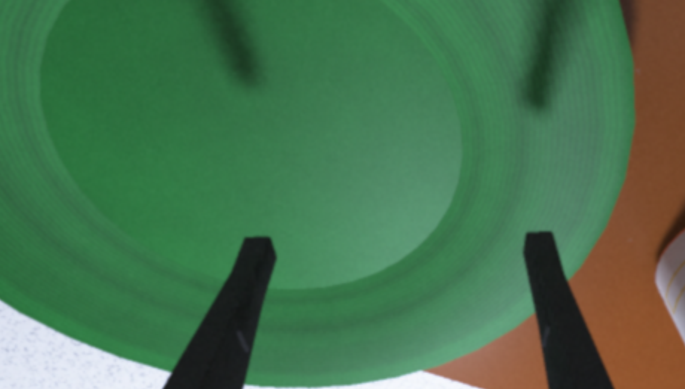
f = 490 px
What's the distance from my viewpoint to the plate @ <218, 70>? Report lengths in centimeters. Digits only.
15.7
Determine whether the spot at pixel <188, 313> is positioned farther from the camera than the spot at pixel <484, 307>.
Yes.
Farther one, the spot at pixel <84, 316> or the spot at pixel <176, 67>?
spot at pixel <84, 316>
